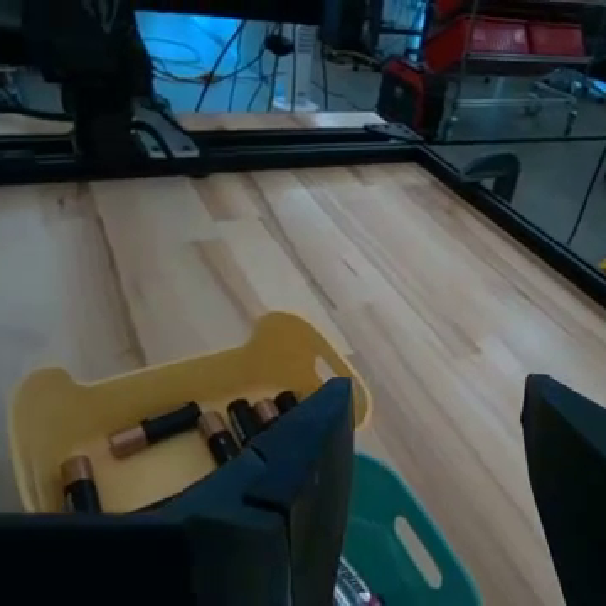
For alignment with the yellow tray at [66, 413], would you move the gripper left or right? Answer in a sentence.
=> The lateral correction needed for the yellow tray at [66, 413] is to the left.
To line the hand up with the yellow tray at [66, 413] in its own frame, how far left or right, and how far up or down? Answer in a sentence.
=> The alignment correction needed for the yellow tray at [66, 413] in gripper coordinates is 16.4 centimeters left and 8.9 centimeters down.
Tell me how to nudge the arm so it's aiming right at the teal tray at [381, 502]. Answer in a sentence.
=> Aiming the tool tip at the teal tray at [381, 502] without moving forward requires 0.9 centimeters left and 11.3 centimeters down.
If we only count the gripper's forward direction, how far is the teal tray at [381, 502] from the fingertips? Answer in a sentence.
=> The gripper's remaining advance to be level with the teal tray at [381, 502] is 10.5 centimeters.
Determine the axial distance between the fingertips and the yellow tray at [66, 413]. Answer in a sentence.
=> Along the tool axis, the yellow tray at [66, 413] sits beyond the tool tip by 14.0 centimeters.
